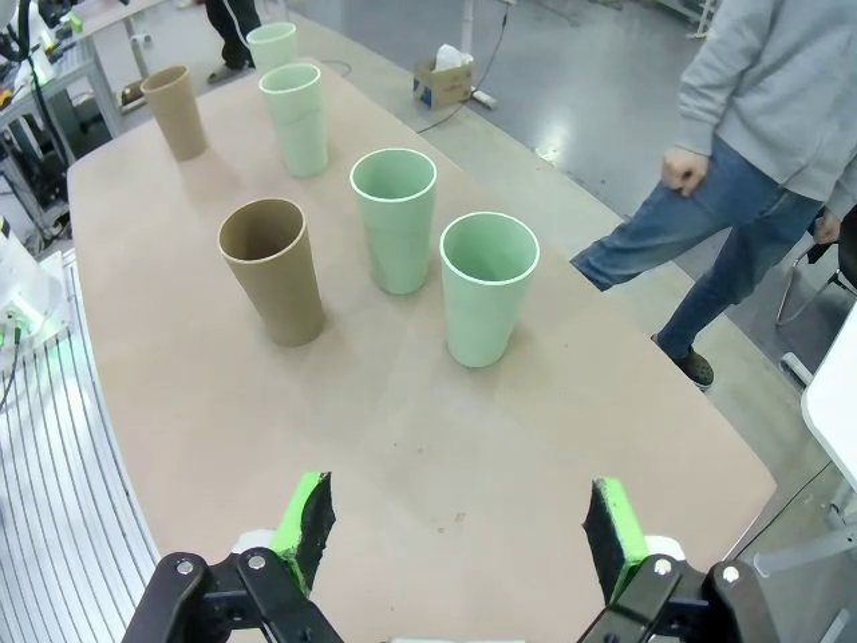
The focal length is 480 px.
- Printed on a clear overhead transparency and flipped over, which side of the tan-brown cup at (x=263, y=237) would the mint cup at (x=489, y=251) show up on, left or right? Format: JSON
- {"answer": "left"}
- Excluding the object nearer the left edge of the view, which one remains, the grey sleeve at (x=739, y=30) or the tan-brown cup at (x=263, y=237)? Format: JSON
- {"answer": "the grey sleeve"}
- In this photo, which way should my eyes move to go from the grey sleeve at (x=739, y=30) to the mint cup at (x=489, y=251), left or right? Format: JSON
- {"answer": "left"}
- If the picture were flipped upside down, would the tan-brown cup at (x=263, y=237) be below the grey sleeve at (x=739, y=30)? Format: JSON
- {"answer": "no"}
